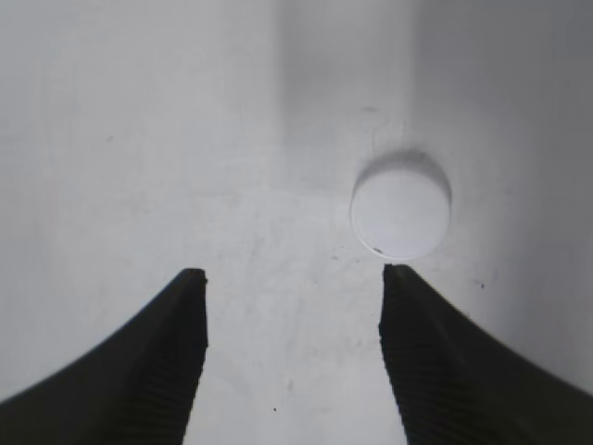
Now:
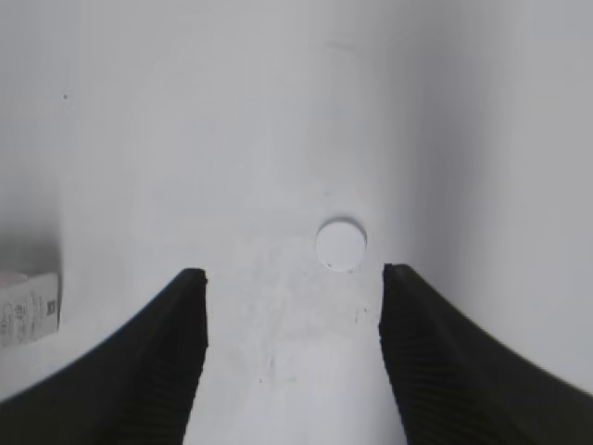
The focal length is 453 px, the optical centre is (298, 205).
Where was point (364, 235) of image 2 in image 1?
[445, 196]
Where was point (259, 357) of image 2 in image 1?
[271, 377]
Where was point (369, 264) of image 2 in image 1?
[453, 247]
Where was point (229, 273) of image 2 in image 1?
[209, 257]
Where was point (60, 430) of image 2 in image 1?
on the gripper
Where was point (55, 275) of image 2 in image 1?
out of view
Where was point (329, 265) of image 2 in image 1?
[377, 249]
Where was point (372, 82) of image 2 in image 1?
out of view
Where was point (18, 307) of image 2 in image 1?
out of view
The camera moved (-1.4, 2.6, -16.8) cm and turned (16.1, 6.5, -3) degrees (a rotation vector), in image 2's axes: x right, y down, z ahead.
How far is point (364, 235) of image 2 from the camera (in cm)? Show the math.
In image 1: (445, 196)
Lens distortion: small
Corrected for the turn = (445, 196) rotated by (-16.1, -6.5, 3) degrees = (391, 331)
Parallax in y = 331 - 235 = 96 px
Pixels from centre = 331 - 205 = 126 px
Depth = (focal length * move down - pixels from centre * move ahead) / parallax = (453 * 2.6 - 126 * (-16.8)) / 96 = (1177.8 - (-2116.8)) / 96 = 3294.6 / 96 = 34.3 cm
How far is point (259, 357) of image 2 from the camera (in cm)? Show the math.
In image 1: (271, 377)
Lens distortion: small
Corrected for the turn = (271, 377) rotated by (-16.1, -6.5, 3) degrees = (195, 546)
Parallax in y = 546 - 357 = 189 px
Pixels from centre = 546 - 205 = 341 px
Depth = (focal length * move down - pixels from centre * move ahead) / parallax = (453 * 2.6 - 341 * (-16.8)) / 189 = (1177.8 - (-5728.8)) / 189 = 6906.6 / 189 = 36.5 cm
